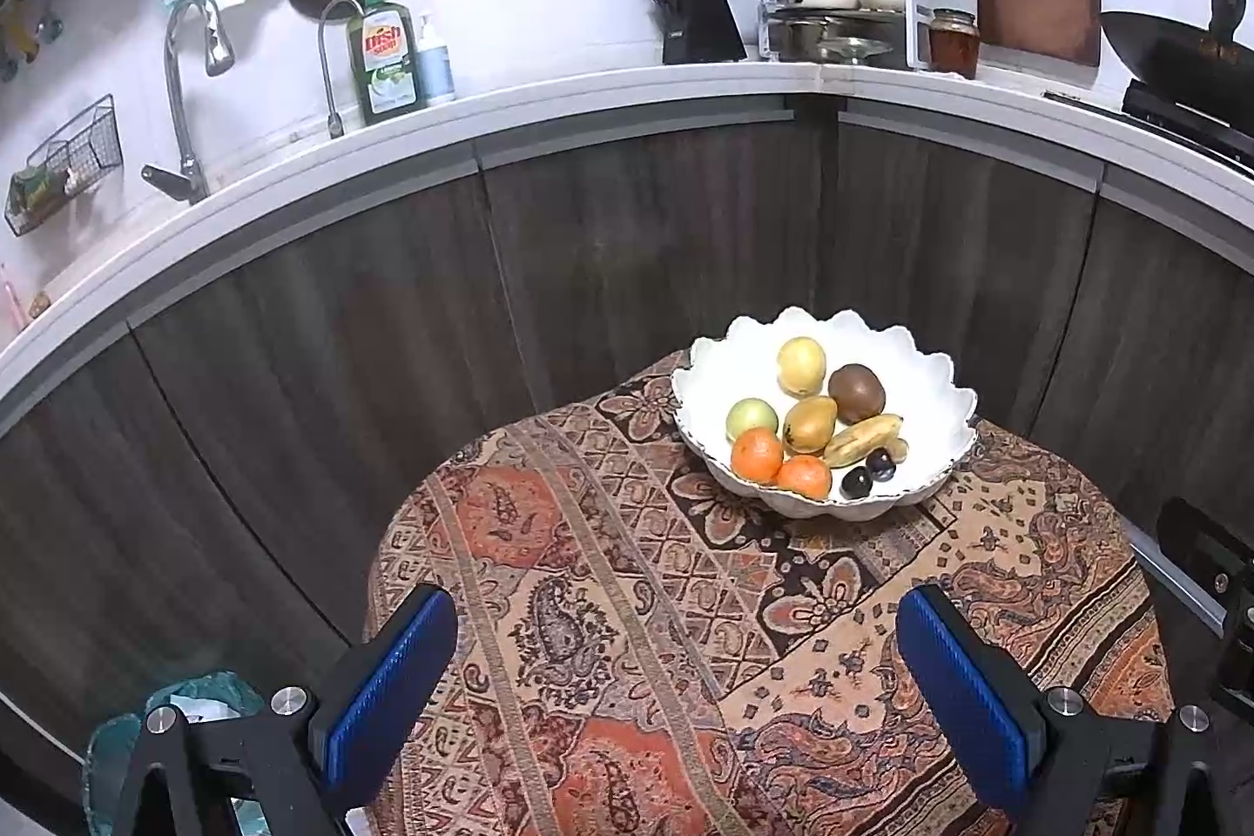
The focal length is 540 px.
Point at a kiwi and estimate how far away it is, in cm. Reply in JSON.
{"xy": [858, 394], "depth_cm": 49.3}
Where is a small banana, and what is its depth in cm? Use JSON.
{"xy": [862, 439], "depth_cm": 46.8}
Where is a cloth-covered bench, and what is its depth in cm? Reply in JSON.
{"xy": [649, 716], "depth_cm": 31.8}
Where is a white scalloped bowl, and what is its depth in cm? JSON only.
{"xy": [927, 402], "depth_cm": 49.6}
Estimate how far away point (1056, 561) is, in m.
0.37
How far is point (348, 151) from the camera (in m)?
0.35
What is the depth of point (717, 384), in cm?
53.6
